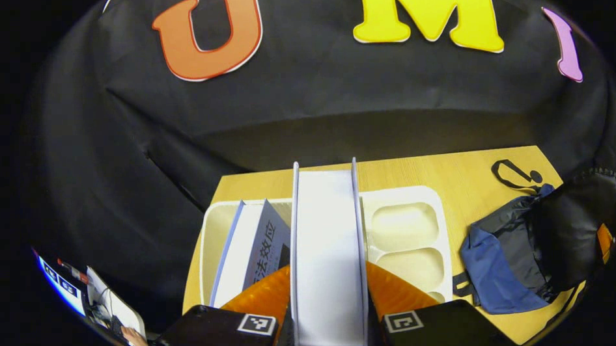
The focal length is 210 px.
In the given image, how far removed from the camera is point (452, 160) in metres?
0.480

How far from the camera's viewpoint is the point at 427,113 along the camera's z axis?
1.321 ft

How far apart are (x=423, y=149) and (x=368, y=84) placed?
10.13 inches

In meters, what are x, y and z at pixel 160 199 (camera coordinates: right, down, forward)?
(-0.559, 0.108, 0.626)

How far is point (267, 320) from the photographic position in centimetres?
6.4

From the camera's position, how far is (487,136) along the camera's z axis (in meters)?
0.412

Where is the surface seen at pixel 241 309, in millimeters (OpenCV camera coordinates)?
(-35, 74, 75)

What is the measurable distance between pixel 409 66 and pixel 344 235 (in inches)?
15.88

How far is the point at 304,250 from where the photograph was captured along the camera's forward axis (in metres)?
0.117

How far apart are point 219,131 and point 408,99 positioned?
479 millimetres

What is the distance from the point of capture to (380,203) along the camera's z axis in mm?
253

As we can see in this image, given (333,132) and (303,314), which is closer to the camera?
(303,314)

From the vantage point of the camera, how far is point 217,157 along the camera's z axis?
59.9 centimetres

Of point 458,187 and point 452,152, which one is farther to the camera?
point 452,152

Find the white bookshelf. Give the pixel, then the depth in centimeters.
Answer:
[411,224], 24.1 centimeters

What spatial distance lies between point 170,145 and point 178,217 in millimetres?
334

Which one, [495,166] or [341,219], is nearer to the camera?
[341,219]

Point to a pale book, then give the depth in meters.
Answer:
[327, 250], 0.113 meters

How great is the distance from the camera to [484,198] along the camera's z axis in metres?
0.373
